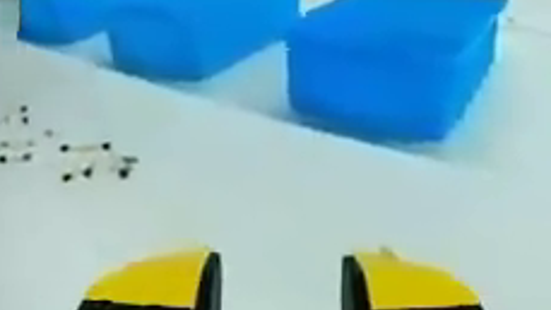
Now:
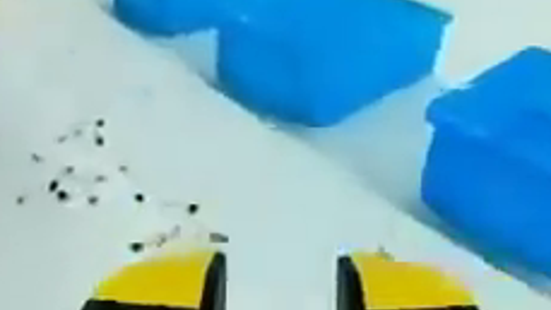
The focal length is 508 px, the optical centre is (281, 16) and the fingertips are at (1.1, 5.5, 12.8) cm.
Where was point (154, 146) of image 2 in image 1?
[71, 115]
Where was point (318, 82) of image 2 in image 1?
[199, 46]
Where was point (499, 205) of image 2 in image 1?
[354, 92]
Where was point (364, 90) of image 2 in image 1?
[240, 45]
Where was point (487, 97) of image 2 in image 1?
[334, 20]
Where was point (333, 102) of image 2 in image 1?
[214, 58]
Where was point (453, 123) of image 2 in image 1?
[301, 35]
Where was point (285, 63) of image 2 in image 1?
[169, 37]
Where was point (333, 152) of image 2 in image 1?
[219, 95]
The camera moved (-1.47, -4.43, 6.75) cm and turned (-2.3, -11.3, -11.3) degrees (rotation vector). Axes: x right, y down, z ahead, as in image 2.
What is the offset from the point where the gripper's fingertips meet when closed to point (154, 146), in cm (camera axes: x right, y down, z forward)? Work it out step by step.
Same point in image 1: (71, 115)
Lens distortion: large, but it has little effect on this depth
With the camera's turn undone = (71, 115) rotated by (2.3, 11.3, 11.3) degrees = (169, 58)
Shift in y = 58 - 146 = -88 px
Pixels from centre = 58 - 16 = 42 px
Depth = (focal length * move down - pixels from centre * move ahead) / shift = (508 * (-4.43) - 42 * 6.75) / (-88) = (-2250.44 - 283.5) / (-88) = -2533.94 / (-88) = 28.8 cm
Right of the camera ~ -7.5 cm
Down from the camera ~ 7.8 cm
From the fingertips = (right, down, depth) - fingertips = (-7.5, 7.8, 28.8) - (1.1, 5.5, 12.8) = (-8.6, 2.3, 16.0) cm
Is that point where the fingertips would close? no
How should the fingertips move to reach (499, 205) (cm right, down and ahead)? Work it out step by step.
Same point in image 1: (354, 92)
Lens distortion: too large to triangulate
Estimated depth ~ 22.0 cm
Right of the camera ~ 10.6 cm
Down from the camera ~ 9.3 cm
From the fingertips = (right, down, depth) - fingertips = (10.6, 9.3, 22.0) - (1.1, 5.5, 12.8) = (9.5, 3.8, 9.2) cm
Is that point where the fingertips would close? no
